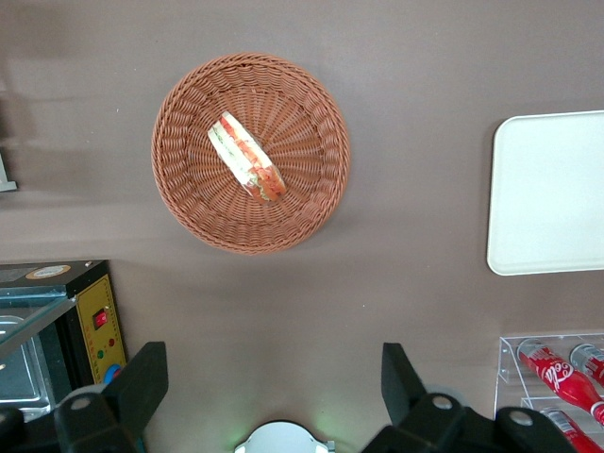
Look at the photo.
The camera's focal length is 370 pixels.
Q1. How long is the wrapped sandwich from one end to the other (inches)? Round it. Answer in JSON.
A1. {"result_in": 6}

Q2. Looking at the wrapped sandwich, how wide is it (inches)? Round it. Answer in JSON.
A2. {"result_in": 2}

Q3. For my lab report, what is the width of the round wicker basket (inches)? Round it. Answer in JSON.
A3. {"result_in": 11}

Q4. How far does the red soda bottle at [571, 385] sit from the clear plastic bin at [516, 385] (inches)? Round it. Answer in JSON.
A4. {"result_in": 6}

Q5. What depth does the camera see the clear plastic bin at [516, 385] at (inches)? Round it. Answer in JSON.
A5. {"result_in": 27}

